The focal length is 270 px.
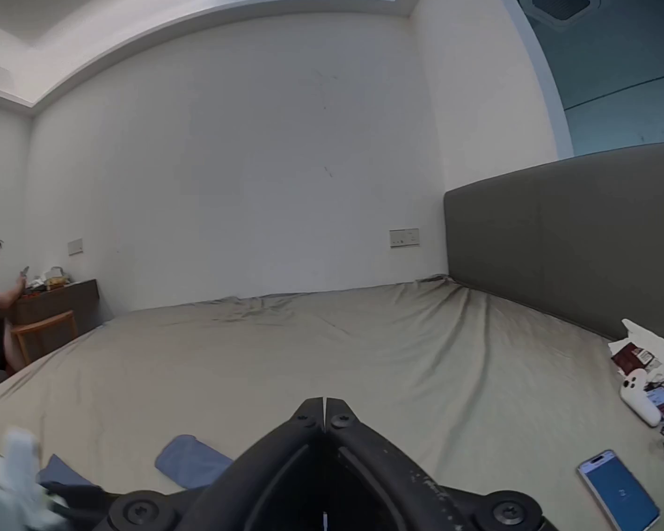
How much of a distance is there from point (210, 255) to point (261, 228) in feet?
1.089

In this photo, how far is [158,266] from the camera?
4.456 feet

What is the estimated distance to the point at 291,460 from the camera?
63 millimetres

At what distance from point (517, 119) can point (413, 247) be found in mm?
882

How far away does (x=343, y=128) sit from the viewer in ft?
4.513

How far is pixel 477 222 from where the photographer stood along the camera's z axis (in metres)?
1.104

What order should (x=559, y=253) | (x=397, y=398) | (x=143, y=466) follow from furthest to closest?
(x=559, y=253), (x=397, y=398), (x=143, y=466)

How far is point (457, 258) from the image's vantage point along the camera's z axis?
1.326 metres

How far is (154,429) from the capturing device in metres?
0.355

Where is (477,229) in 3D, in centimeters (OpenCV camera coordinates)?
(67.0, -17.3, 110.6)

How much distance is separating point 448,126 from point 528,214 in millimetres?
800

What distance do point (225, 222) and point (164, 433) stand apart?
119.1 centimetres

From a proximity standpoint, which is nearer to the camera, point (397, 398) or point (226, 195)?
point (397, 398)

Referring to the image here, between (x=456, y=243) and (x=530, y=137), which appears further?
(x=456, y=243)

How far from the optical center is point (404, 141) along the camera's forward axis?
1407 mm

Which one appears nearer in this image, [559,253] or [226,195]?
[559,253]

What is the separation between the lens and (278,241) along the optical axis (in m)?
1.411

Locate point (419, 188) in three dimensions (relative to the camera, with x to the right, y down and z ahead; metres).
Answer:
(0.503, -0.449, 1.439)

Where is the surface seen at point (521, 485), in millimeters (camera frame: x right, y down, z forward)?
(238, 266, 193)

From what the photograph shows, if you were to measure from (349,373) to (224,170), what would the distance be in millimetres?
1268

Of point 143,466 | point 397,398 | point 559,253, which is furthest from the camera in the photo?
point 559,253

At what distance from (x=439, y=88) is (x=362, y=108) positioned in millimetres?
484

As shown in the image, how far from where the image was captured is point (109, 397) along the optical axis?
17.13 inches
